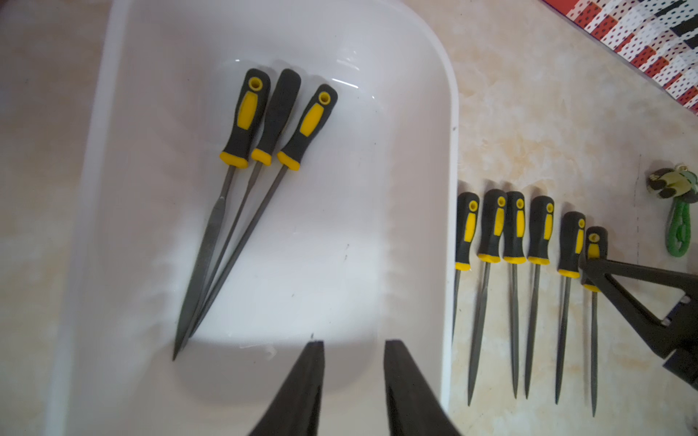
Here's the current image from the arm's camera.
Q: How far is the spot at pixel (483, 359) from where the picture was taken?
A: 21.7 cm
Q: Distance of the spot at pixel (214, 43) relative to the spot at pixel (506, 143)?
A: 25.9 cm
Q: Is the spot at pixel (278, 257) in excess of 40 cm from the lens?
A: No
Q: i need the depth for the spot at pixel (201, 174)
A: 16.0 cm
